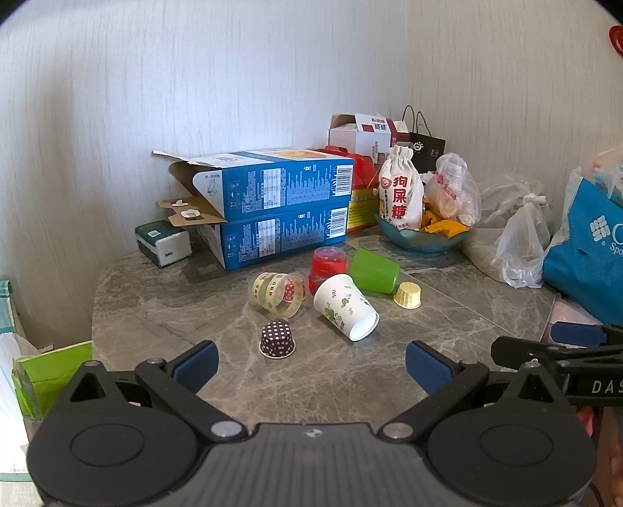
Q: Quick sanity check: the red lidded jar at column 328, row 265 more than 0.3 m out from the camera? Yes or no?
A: yes
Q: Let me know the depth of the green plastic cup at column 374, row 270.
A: 0.470 m
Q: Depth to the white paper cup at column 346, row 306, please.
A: 0.381 m
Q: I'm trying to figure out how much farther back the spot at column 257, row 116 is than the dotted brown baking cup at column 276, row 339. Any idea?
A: 0.326 m
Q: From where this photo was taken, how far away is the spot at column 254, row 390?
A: 0.315 m
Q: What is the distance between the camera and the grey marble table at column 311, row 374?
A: 0.341 m
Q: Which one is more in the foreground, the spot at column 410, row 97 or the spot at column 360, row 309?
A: the spot at column 360, row 309
